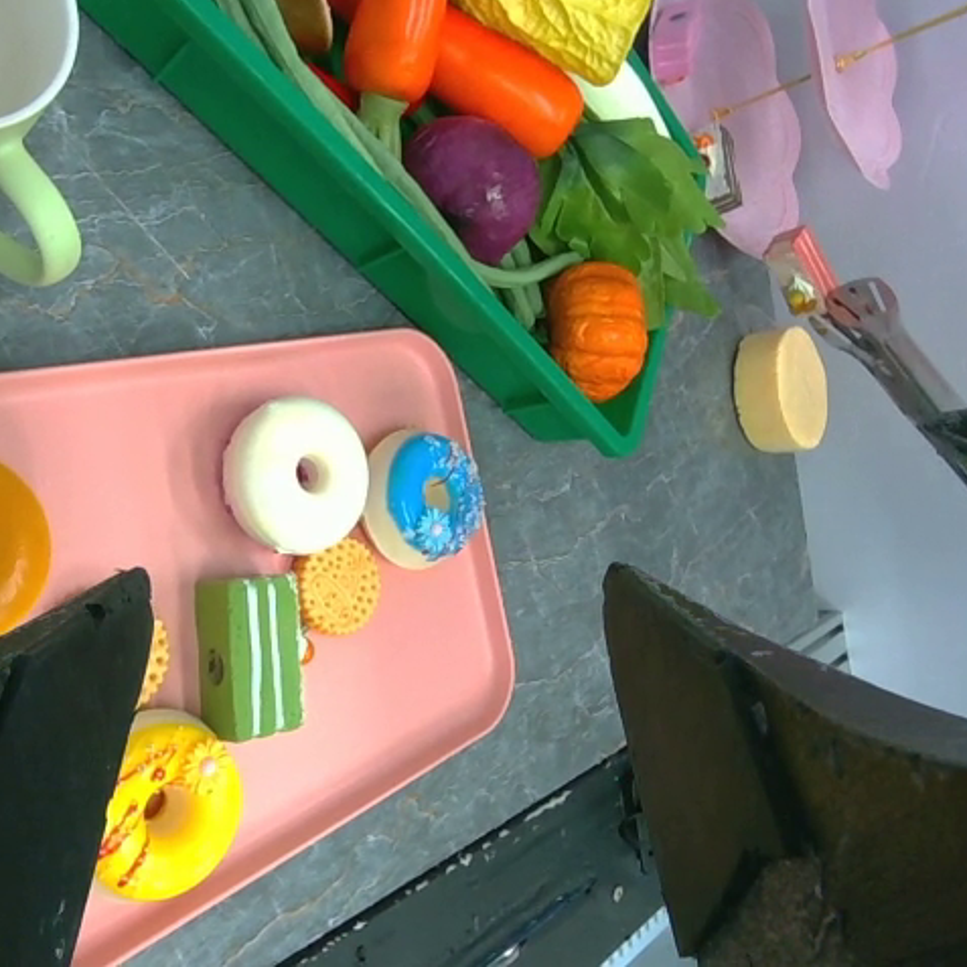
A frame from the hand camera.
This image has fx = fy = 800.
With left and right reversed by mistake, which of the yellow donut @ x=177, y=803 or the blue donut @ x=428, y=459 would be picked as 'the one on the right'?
The yellow donut

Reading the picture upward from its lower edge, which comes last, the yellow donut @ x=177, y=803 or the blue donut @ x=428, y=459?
The blue donut

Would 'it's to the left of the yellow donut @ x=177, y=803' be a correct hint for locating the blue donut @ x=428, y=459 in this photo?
No

